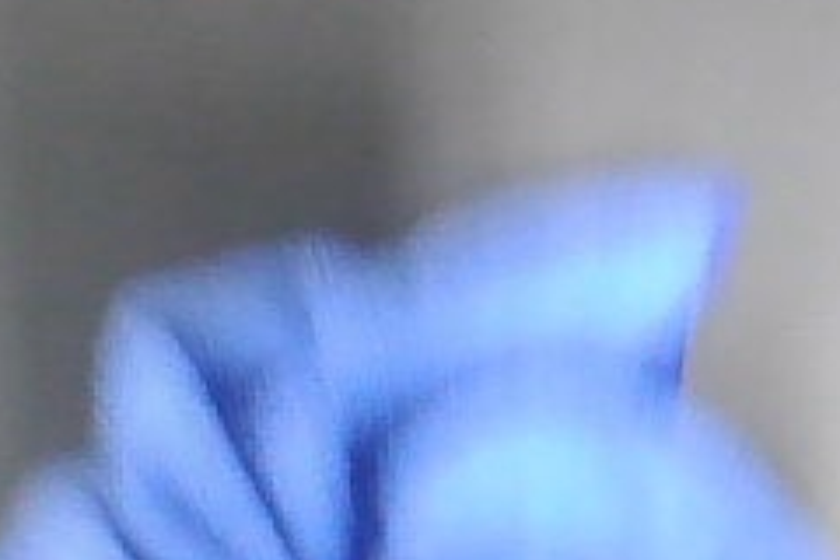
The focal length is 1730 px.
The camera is 19.8 centimetres above the tabletop.
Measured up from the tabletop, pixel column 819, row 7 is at 0.0 centimetres.
